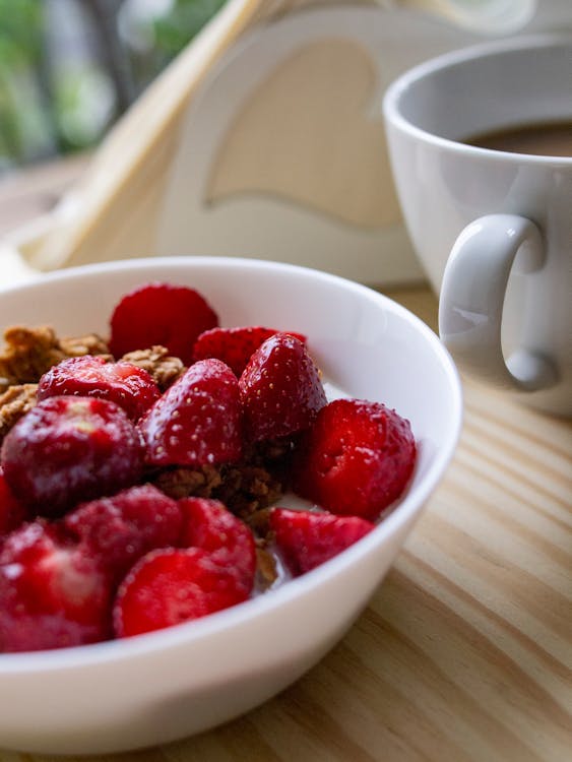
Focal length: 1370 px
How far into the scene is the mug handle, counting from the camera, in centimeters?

About 41.1 centimeters.

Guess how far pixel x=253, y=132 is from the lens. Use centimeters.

I'd say 56.8 centimeters.

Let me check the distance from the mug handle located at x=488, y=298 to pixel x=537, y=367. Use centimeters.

Close to 5.0 centimeters.

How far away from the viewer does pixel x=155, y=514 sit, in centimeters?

I'd say 35.6 centimeters.

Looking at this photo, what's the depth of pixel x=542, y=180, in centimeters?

Somewhere near 42.1 centimeters.

